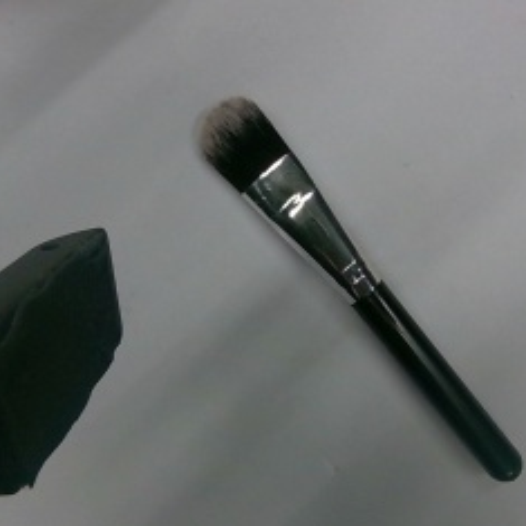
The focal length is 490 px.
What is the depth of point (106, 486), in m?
0.14
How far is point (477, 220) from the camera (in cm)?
15.1
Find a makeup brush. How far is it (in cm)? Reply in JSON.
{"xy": [247, 151], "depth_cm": 14.2}
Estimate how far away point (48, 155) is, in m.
0.14
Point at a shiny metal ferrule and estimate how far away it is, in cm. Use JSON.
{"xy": [283, 193], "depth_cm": 14.4}
